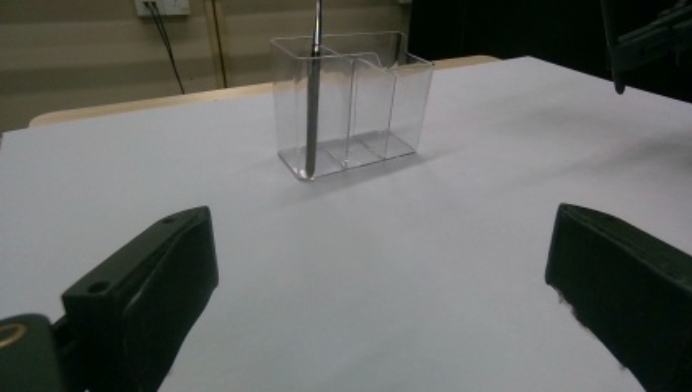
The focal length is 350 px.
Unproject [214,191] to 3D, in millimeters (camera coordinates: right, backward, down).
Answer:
(-103, -278, -3)

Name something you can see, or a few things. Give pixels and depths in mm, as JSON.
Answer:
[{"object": "organizer", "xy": [351, 102], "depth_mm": 273}, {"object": "sheet", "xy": [368, 270], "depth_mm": 221}, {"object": "standing pen", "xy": [314, 90], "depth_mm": 253}]

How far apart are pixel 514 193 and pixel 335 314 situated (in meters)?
0.196

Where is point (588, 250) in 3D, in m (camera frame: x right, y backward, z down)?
(0.049, -0.070, 0.011)

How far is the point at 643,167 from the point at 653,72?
2.705ft

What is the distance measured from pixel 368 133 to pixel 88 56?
1.311 meters

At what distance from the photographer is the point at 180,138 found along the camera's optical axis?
0.349 m

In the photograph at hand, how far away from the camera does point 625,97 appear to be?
0.519 metres

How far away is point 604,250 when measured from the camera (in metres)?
0.066

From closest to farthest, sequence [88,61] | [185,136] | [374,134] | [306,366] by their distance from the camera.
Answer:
[306,366] < [374,134] < [185,136] < [88,61]

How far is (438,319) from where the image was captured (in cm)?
19.5

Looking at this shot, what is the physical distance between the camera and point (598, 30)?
1025 mm

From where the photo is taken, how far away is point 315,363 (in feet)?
0.560

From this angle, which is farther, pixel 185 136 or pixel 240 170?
pixel 185 136

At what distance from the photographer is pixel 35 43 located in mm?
1090

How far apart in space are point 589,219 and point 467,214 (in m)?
0.206

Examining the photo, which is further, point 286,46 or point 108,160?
point 108,160

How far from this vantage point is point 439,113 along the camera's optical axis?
1.418 feet
